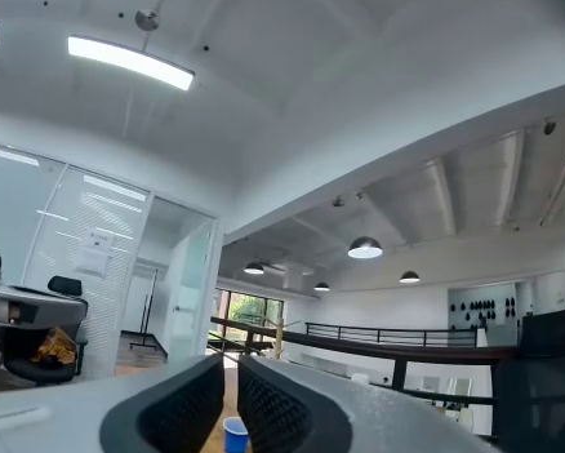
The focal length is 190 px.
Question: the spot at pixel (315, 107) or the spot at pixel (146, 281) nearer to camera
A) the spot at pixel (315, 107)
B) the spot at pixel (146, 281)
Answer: A

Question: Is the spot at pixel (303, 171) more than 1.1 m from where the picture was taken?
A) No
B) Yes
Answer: B

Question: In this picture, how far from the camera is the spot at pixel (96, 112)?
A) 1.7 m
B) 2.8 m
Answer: A

